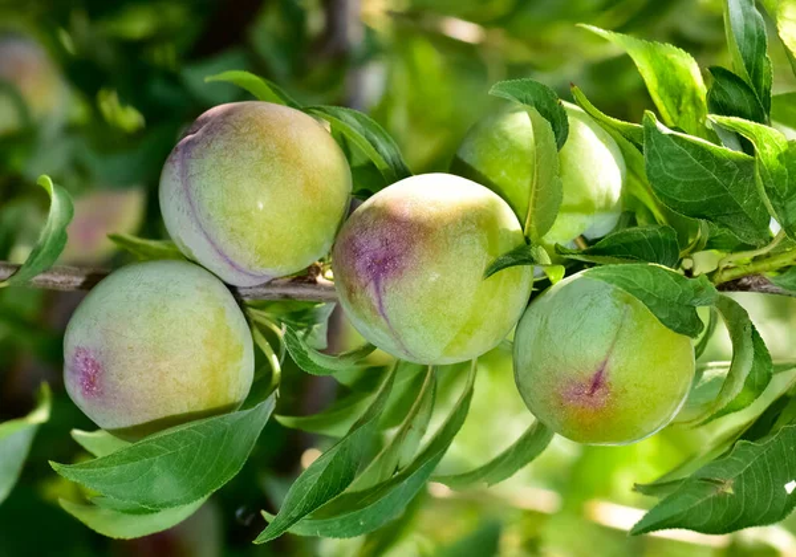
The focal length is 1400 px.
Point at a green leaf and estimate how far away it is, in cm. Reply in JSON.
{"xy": [175, 460], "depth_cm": 35.1}
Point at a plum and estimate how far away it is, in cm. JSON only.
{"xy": [430, 269], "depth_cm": 34.0}
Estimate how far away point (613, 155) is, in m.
0.38
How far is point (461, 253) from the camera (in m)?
0.34
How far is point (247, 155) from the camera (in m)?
0.36
